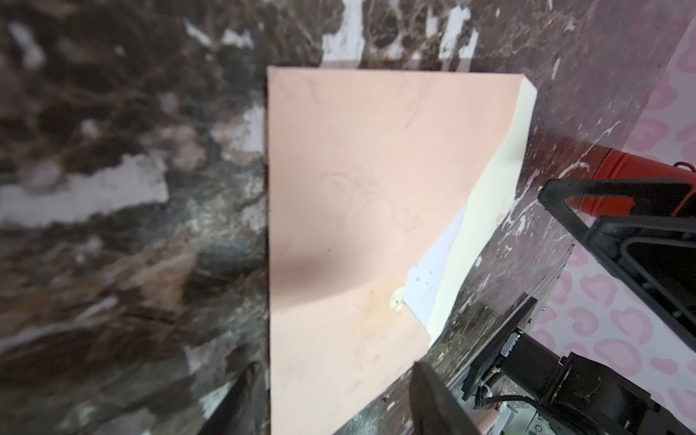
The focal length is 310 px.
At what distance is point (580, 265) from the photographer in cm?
65.9

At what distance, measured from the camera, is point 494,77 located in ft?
0.413

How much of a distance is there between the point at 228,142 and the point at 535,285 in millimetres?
556

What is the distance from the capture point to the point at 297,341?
112 mm

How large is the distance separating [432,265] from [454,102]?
0.265 feet

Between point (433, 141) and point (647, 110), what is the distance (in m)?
0.640

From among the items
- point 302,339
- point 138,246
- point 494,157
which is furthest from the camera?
point 494,157

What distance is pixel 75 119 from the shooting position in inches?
1.79

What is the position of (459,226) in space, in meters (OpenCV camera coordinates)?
(0.058, 0.004, 0.166)

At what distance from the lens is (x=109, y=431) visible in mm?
75

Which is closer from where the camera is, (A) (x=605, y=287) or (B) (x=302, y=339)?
(B) (x=302, y=339)

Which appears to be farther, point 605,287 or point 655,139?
point 605,287

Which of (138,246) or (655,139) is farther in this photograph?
(655,139)

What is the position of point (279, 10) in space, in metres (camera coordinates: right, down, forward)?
(-0.014, -0.038, 0.059)

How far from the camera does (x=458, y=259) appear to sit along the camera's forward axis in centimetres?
18.9

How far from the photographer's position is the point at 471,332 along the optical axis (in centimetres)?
31.7

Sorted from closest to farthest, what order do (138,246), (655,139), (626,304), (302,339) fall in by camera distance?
1. (138,246)
2. (302,339)
3. (655,139)
4. (626,304)

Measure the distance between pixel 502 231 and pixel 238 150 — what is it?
218 mm

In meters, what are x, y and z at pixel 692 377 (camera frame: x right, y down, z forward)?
(0.600, 0.258, 0.578)

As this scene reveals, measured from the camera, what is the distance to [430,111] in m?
0.106

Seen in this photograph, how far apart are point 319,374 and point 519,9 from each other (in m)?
0.158

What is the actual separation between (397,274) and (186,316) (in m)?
0.089

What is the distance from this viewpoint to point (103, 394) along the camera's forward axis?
6.9 centimetres
